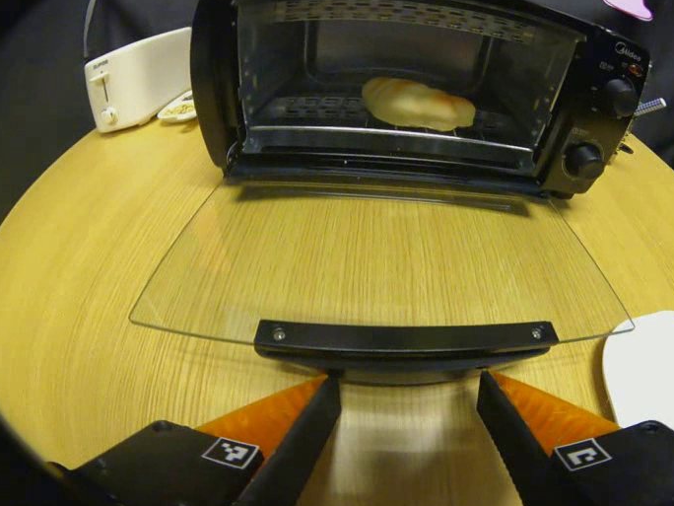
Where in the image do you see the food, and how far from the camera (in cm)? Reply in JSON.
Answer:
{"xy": [419, 102], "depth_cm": 20.4}

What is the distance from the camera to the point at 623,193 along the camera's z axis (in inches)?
8.98

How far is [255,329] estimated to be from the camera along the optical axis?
0.160m

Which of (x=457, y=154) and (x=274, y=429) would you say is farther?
(x=457, y=154)

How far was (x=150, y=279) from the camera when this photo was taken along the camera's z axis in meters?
0.185

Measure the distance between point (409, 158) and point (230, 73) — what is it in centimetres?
15.6

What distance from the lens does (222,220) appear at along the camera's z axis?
221 millimetres

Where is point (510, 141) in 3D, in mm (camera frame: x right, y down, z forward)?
(127, -98, 198)

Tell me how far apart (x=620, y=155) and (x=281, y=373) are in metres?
0.509

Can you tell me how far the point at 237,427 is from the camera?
0.313 ft

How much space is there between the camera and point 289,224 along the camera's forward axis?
0.704 feet

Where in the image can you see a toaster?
[129, 78]

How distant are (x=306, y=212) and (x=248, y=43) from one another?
0.503 ft

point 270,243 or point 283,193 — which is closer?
point 270,243

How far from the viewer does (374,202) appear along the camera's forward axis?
226 mm

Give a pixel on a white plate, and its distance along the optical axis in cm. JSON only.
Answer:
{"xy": [665, 375], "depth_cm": 9.5}

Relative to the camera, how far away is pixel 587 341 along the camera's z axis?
13.2 cm

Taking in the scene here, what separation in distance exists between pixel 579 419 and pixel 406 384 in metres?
0.083

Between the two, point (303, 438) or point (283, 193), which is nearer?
point (303, 438)

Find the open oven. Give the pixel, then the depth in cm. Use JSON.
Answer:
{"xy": [616, 132], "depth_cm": 14.2}

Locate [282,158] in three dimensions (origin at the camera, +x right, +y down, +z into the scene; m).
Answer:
(-0.044, -0.079, 0.227)
